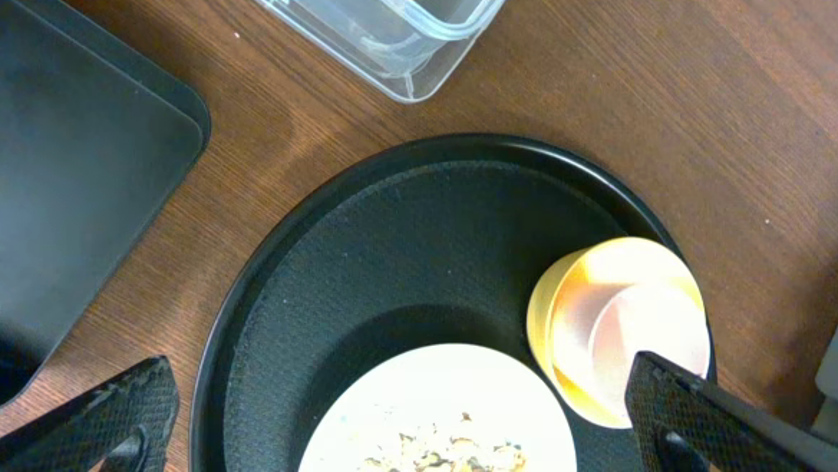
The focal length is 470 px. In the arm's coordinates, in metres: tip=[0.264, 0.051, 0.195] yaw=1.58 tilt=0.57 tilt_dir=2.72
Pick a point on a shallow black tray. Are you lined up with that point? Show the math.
Shallow black tray: pixel (78, 128)
Where the gripper would land: (320, 286)
Offset right in the image ≈ -0.137 m
Offset up in the image ≈ 0.091 m
Image right, in the arm's axes = (cos(yaw), sin(yaw)) = (cos(1.58), sin(1.58)) = (-0.009, 1.000)
Image up, in the arm's axes = (-sin(yaw), cos(yaw)) = (-1.000, -0.009)
Move = offset right × image right + offset up × image up = -0.137 × (-0.009, 1.000) + 0.091 × (-1.000, -0.009) = (-0.090, -0.138) m
Target = tip + move = (0.264, 0.051) + (-0.090, -0.138) = (0.174, -0.087) m
Length of the move = √((-0.090)² + (-0.138)²) = 0.165 m
Lined up (within 0.02 m)? 0.165 ≥ 0.02, so no
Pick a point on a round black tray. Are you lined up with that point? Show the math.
Round black tray: pixel (396, 268)
Where the gripper would land: (320, 286)
Offset right in the image ≈ 0.049 m
Offset up in the image ≈ 0.011 m
Image right, in the arm's axes = (cos(yaw), sin(yaw)) = (cos(1.58), sin(1.58)) = (-0.009, 1.000)
Image up, in the arm's axes = (-sin(yaw), cos(yaw)) = (-1.000, -0.009)
Move = offset right × image right + offset up × image up = 0.049 × (-0.009, 1.000) + 0.011 × (-1.000, -0.009) = (-0.011, 0.049) m
Target = tip + move = (0.264, 0.051) + (-0.011, 0.049) = (0.253, 0.100) m
Length of the move = √((-0.011)² + 0.049²) = 0.050 m
Lined up (within 0.02 m)? 0.050 ≥ 0.02, so no
